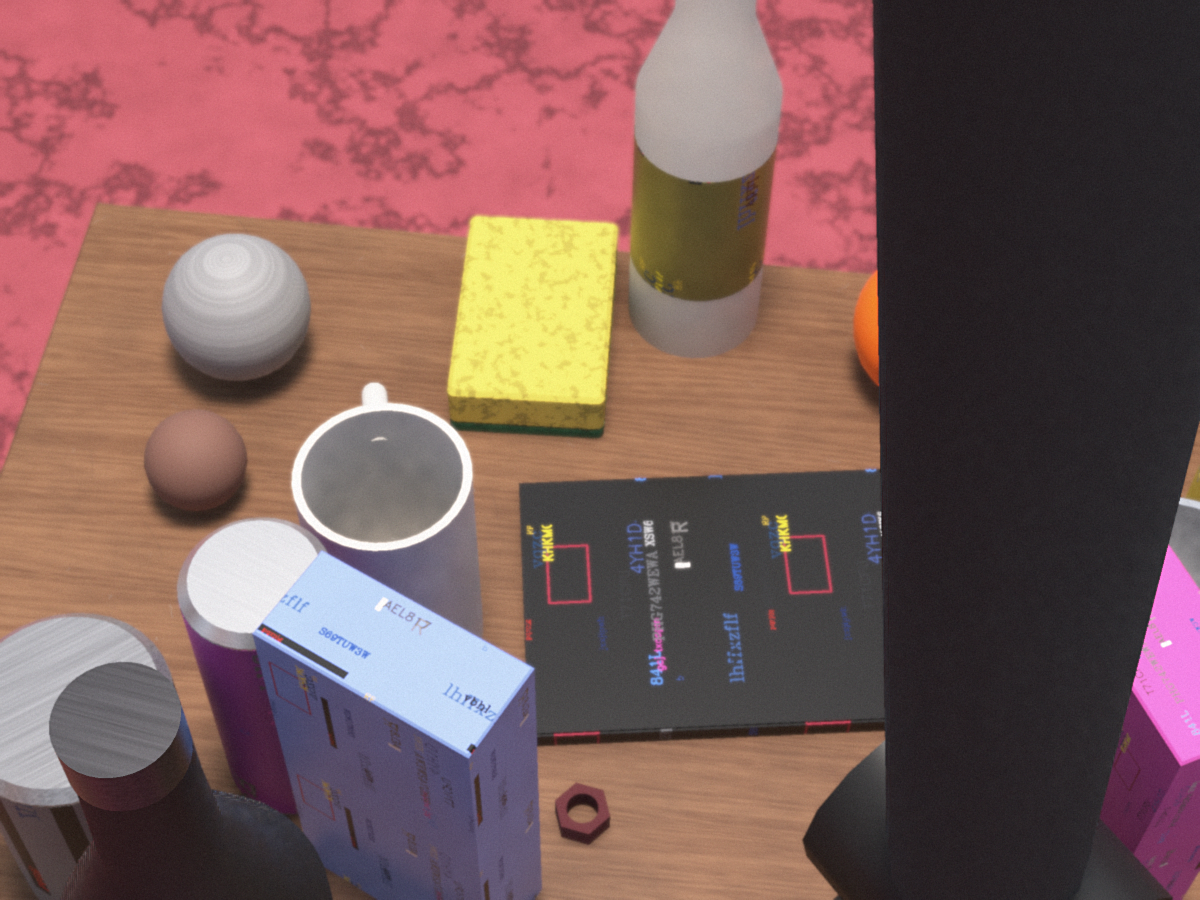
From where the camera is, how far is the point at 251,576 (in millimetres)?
675

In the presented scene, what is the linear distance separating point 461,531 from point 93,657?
0.139 meters

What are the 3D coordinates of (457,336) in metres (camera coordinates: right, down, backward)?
(-0.063, -0.050, -0.874)

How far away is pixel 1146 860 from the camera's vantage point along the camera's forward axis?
0.641 meters

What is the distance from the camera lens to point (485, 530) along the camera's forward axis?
2.780 ft

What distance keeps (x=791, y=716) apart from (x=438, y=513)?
162 millimetres

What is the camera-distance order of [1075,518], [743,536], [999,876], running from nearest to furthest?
1. [1075,518]
2. [999,876]
3. [743,536]

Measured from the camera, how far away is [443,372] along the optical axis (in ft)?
2.943

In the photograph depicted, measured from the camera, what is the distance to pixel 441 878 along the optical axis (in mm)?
690

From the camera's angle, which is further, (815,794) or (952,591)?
(815,794)

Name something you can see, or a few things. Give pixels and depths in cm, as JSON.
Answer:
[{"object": "book", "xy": [704, 606], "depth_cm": 81.5}]

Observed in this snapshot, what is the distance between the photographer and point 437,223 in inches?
69.57

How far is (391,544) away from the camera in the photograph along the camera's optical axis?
712 mm

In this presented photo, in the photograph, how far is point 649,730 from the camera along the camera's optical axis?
0.783m

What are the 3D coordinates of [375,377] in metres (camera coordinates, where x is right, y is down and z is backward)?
(-0.101, -0.033, -0.895)

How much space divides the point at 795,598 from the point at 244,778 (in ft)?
0.766

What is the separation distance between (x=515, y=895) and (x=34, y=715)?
0.599 ft

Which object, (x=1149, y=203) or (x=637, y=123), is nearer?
(x=1149, y=203)
